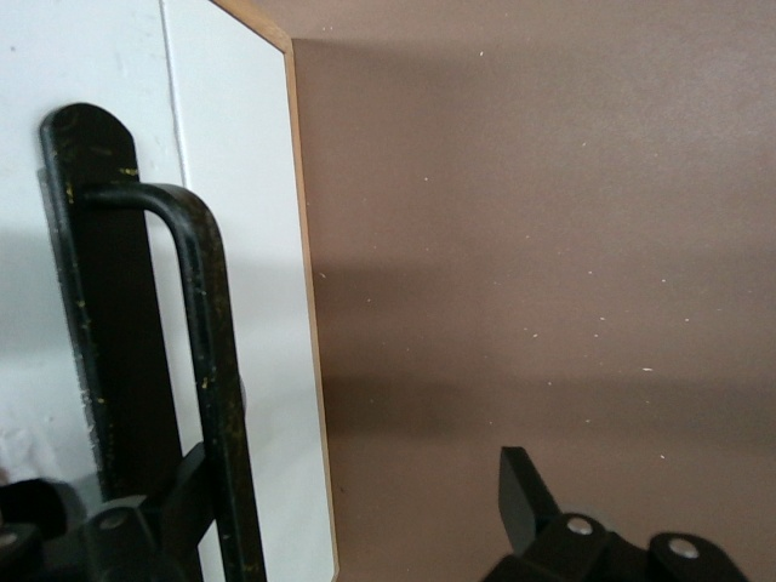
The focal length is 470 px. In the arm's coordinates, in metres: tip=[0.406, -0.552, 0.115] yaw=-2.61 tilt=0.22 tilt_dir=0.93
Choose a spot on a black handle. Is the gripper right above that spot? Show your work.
Black handle: at (207, 365)
Spot straight below the gripper: (416, 363)
Gap right in the picture ≈ -0.031 m
Gap up in the picture ≈ 0.050 m
Picture right, in the arm's axes = (cos(yaw), sin(yaw)) = (cos(-2.61), sin(-2.61)) = (-0.862, -0.507)
Picture up, in the arm's axes = (-sin(yaw), cos(yaw)) = (0.507, -0.862)
Move = gap right · picture right + gap up · picture up = -0.031 · (-0.862, -0.507) + 0.050 · (0.507, -0.862) = (0.052, -0.027) m
Goal = tip + move = (0.406, -0.552) + (0.052, -0.027) = (0.458, -0.579) m
Distance to move = √(0.052² + (-0.027)²) = 0.059 m
Lined up (within 0.02 m)? 0.059 ≥ 0.02, so no
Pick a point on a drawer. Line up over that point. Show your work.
Drawer: at (244, 243)
Spot straight below the gripper: (416, 363)
Gap right in the picture ≈ -0.066 m
Gap up in the picture ≈ 0.078 m
Picture right, in the arm's axes = (cos(yaw), sin(yaw)) = (cos(-2.61), sin(-2.61)) = (-0.862, -0.507)
Picture up, in the arm's axes = (-sin(yaw), cos(yaw)) = (0.507, -0.862)
Move = gap right · picture right + gap up · picture up = -0.066 · (-0.862, -0.507) + 0.078 · (0.507, -0.862) = (0.096, -0.034) m
Goal = tip + move = (0.406, -0.552) + (0.096, -0.034) = (0.502, -0.586) m
Distance to move = √(0.096² + (-0.034)²) = 0.102 m
Lined up already (within 0.02 m)? 0.102 ≥ 0.02, so no
